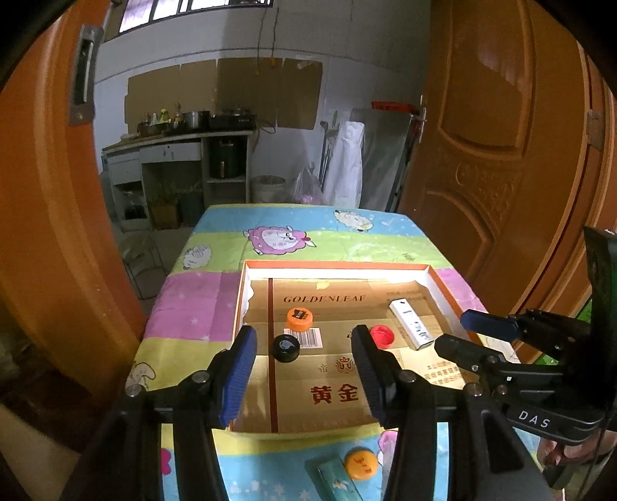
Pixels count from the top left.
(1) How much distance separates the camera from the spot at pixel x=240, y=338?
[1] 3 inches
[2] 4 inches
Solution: 2
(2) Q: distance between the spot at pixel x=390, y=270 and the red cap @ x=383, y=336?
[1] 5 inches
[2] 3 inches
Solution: 1
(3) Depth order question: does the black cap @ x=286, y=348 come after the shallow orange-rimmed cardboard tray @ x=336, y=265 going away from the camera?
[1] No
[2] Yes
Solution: 1
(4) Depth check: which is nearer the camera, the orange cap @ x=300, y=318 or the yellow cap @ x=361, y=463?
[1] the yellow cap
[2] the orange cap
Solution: 1
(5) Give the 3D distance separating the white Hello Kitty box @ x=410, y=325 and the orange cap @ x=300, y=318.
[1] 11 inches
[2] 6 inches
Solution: 2
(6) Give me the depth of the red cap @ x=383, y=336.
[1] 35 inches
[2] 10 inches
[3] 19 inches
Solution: 2
